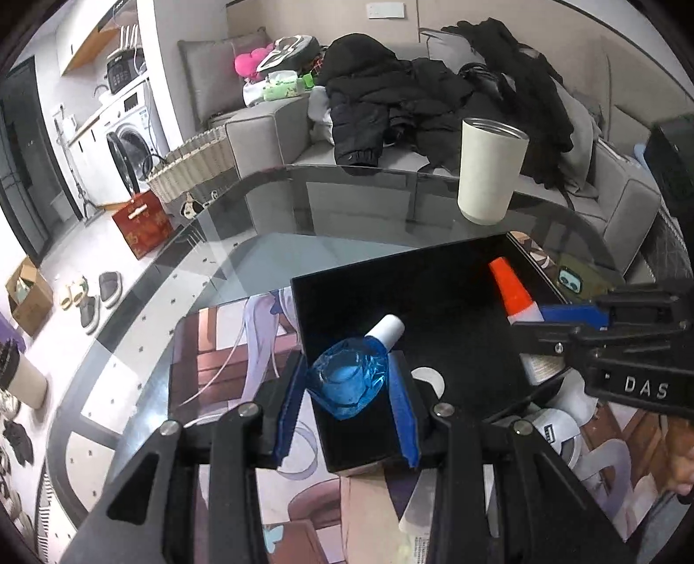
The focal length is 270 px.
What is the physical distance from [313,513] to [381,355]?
0.123 meters

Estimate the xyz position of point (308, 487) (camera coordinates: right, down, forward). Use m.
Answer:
(-0.025, 0.135, 0.139)

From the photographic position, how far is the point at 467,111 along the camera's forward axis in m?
0.577

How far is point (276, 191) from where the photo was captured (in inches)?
17.56

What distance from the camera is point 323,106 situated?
2.520 ft

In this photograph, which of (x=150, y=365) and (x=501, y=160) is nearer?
(x=150, y=365)

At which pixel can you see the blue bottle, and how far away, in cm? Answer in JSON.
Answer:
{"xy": [349, 379], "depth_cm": 10.8}

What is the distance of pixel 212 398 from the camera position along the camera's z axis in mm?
186

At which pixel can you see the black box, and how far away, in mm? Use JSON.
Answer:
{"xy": [419, 287], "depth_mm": 189}

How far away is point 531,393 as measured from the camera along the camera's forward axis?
0.108 metres

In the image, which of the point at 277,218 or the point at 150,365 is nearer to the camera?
the point at 150,365

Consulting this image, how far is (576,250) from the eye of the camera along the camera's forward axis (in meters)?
0.282

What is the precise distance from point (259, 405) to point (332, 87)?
3.271ft

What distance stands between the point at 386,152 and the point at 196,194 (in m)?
0.722

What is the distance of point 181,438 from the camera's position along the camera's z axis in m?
0.057

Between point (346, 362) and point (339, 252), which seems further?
point (339, 252)

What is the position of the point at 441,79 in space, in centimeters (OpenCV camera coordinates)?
(29.3, -63.4, 62.8)

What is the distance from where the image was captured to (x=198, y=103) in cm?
92.4
